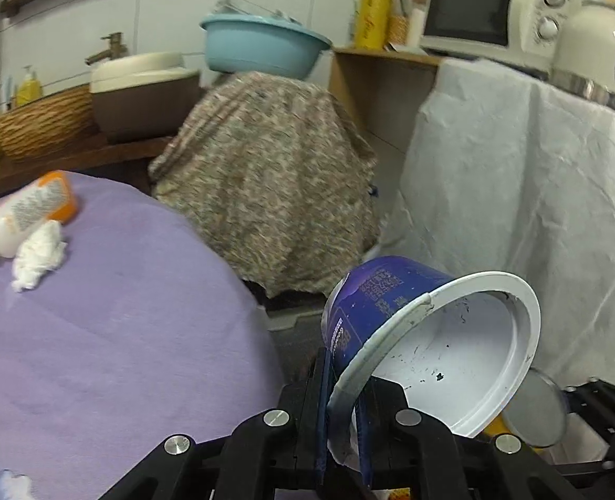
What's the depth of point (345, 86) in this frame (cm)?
approximately 106.6 cm
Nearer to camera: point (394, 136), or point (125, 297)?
point (125, 297)
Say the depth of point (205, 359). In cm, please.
approximately 18.6 cm
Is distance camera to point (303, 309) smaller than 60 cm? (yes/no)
no
